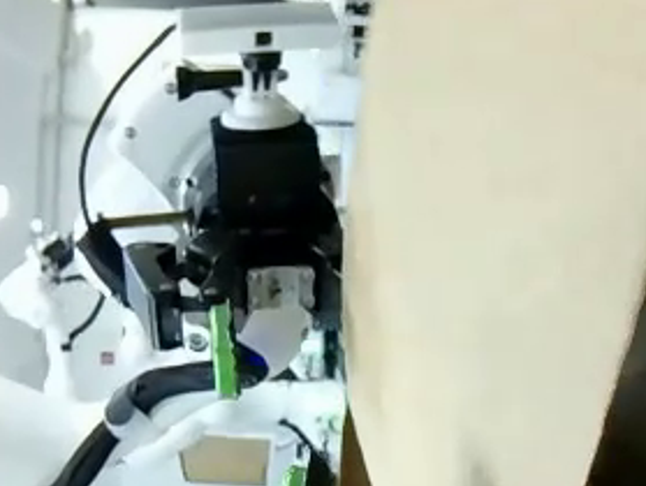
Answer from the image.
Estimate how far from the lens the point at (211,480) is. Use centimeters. about 311.9cm
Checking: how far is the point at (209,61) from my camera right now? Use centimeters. about 40.7cm
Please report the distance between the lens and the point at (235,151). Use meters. about 0.395m
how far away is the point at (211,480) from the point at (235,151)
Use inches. about 114.6in
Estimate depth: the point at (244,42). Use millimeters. about 388mm
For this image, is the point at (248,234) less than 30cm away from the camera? no
